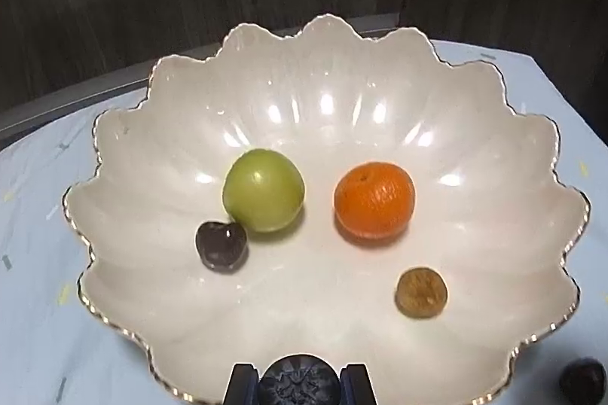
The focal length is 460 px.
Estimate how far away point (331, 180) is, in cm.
31.0
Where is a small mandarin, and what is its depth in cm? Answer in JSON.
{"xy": [374, 202], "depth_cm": 25.4}
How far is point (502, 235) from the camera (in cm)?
26.4
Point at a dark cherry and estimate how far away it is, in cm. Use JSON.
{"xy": [583, 384], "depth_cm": 21.1}
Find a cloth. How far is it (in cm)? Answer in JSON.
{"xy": [18, 375], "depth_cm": 24.1}
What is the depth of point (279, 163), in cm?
25.9
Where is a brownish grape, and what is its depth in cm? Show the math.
Location: (421, 292)
Edges: (420, 266), (420, 319)
Size in the image = 319 - 266 = 53 px
Actual size ~ 2.9 cm
Depth = focal length * actual size / size in the image = 460 * 2.9 / 53 = 25.2 cm
